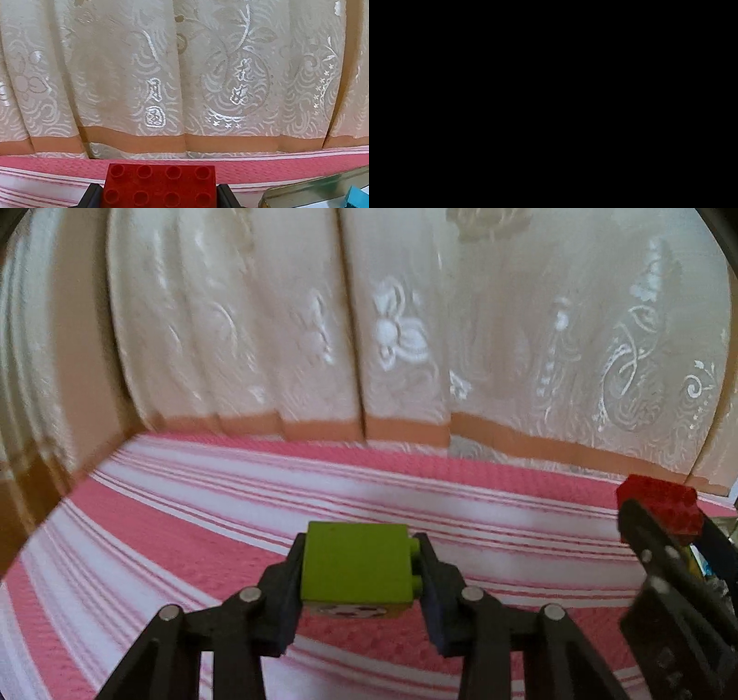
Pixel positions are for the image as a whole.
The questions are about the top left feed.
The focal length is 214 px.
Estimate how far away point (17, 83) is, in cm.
24.3
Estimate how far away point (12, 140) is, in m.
0.297
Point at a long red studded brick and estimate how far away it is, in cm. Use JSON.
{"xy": [159, 193], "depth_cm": 10.6}
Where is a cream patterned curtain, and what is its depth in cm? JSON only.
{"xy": [155, 30], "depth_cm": 22.4}
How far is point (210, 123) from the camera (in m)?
0.298
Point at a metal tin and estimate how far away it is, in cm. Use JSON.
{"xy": [328, 187], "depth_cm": 18.8}
